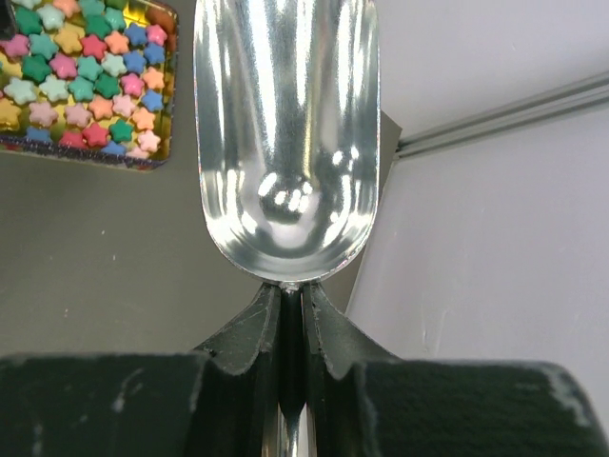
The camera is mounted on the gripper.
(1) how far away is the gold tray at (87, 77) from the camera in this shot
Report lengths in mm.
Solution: ~372 mm
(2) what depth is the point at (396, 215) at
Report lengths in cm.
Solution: ~64.3 cm
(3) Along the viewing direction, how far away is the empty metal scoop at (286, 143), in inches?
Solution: ~5.0 in
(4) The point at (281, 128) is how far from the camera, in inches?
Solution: ~4.9 in
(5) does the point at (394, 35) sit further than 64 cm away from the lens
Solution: no
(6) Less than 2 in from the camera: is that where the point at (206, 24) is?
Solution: no
